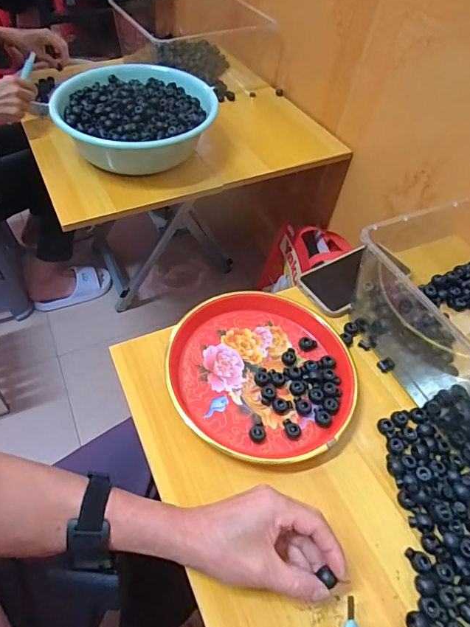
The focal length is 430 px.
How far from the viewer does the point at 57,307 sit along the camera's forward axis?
1080 millimetres

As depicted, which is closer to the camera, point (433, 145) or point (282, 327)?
point (282, 327)

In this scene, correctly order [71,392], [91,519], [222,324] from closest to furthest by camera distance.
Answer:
[91,519], [222,324], [71,392]

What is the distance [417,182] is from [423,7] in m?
0.252

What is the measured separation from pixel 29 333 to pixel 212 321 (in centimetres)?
67.5

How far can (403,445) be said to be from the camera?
0.498 meters

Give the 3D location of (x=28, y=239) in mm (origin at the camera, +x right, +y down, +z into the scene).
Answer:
(-605, -218, 1164)

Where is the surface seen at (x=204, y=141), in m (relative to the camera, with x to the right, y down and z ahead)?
(-0.063, -0.345, 0.823)

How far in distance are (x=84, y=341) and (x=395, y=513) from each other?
0.816 m

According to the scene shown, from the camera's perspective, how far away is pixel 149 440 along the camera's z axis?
1.697 feet

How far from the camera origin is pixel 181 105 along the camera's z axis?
0.733m

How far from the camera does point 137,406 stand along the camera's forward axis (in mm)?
530

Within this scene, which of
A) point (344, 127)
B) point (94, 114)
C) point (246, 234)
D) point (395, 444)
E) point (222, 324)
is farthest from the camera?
point (246, 234)

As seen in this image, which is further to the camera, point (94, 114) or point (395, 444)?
point (94, 114)

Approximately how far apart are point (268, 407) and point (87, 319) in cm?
72.7

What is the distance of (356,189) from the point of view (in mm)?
885

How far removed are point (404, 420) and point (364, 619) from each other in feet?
0.649

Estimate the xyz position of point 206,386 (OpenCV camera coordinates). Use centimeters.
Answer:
(-3.8, 8.6, 51.7)

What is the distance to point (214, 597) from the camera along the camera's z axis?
403 mm

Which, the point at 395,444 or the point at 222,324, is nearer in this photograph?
the point at 395,444

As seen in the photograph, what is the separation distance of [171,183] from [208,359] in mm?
372

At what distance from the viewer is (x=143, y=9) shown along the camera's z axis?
2.905 ft

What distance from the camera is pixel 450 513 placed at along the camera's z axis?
17.90 inches
